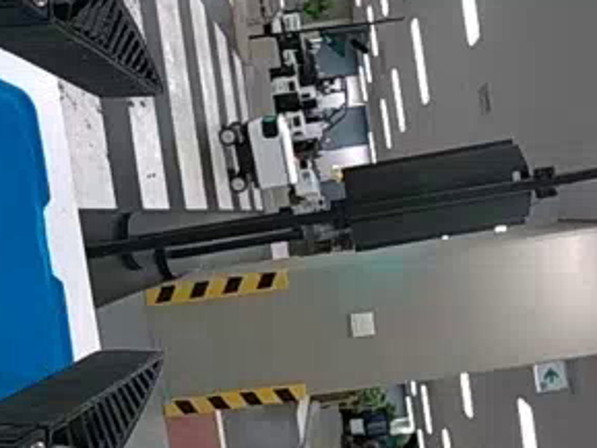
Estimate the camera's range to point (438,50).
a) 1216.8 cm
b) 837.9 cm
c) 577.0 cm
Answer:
c
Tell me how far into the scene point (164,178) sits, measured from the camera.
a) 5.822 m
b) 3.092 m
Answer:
b
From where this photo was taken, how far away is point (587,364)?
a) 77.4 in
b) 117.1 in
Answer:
b
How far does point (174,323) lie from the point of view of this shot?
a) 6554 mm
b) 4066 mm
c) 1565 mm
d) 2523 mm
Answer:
d
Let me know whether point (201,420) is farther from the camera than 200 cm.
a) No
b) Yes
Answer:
b
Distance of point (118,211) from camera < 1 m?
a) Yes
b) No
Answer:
b
